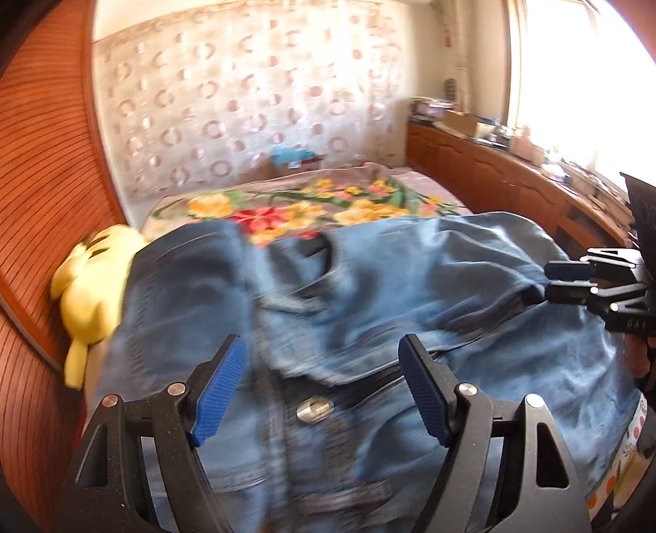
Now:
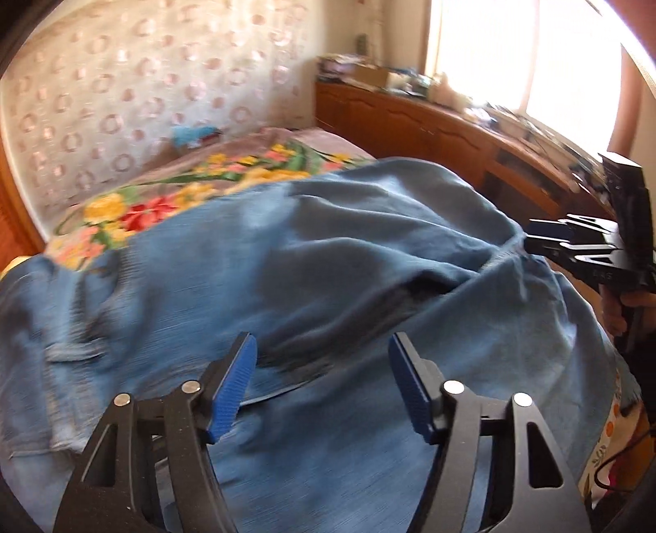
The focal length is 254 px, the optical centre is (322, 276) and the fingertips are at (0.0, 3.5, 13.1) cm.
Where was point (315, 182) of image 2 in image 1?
[453, 222]
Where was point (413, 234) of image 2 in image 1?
[520, 267]
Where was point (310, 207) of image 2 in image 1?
[455, 240]
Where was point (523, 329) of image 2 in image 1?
[580, 338]
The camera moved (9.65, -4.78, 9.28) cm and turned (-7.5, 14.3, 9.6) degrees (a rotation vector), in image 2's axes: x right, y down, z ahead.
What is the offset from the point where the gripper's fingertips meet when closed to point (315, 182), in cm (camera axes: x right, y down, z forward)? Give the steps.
Same point in image 1: (453, 222)
Lens distortion: too large to triangulate
Estimated depth ≈ 25.6 cm
Right of the camera ≈ -0.7 cm
Down from the camera ≈ -9.9 cm
From the fingertips = (right, down, depth) − fingertips = (-0.7, -9.9, 25.6) − (0.0, 3.5, 13.1) = (-0.7, -13.4, 12.5) cm
If I closed now, would that point be between the fingertips? no
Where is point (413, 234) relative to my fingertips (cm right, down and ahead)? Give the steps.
Same point in image 1: (520, 267)
Lens distortion: too large to triangulate
Estimated depth ≈ 20.5 cm
Right of the camera ≈ 7.8 cm
Down from the camera ≈ -3.5 cm
From the fingertips = (right, down, depth) − fingertips = (7.8, -3.5, 20.5) − (0.0, 3.5, 13.1) = (7.8, -7.0, 7.4) cm
If I closed now, would that point be between the fingertips? no
